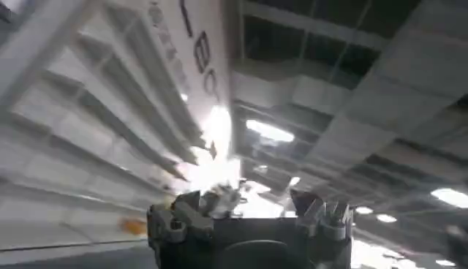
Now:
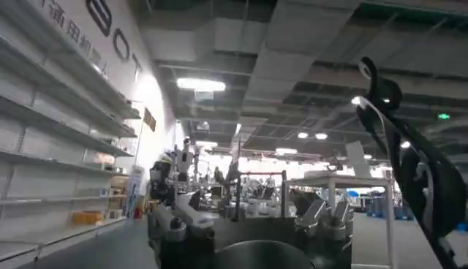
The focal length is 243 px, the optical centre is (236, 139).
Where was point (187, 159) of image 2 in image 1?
[236, 200]
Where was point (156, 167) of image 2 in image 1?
[205, 197]
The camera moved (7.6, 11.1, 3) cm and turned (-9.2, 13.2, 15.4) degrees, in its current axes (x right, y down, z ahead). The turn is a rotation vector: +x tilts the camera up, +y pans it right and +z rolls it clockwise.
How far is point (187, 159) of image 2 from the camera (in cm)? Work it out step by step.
In image 1: (236, 200)
Lens distortion: small
With the camera's turn undone = (236, 200) rotated by (9.2, -13.2, -15.4) degrees = (191, 166)
Disparity in y = 166 - 159 = 7 px, too small to triangulate
Estimated depth: about 473.3 cm
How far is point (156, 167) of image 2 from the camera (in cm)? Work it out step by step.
In image 1: (205, 197)
Lens distortion: small
With the camera's turn undone = (205, 197) rotated by (9.2, -13.2, -15.4) degrees = (160, 173)
Disparity in y = 173 - 167 = 6 px, too small to triangulate
Estimated depth: about 487.0 cm
